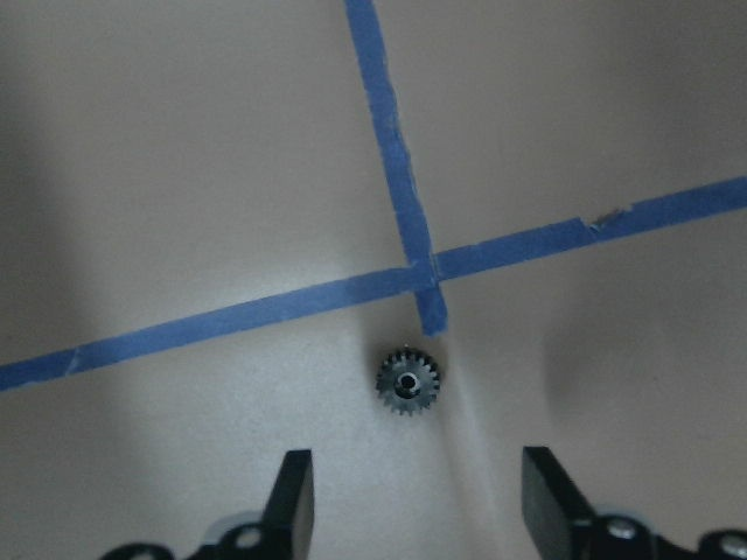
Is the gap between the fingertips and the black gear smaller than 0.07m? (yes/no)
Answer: Yes
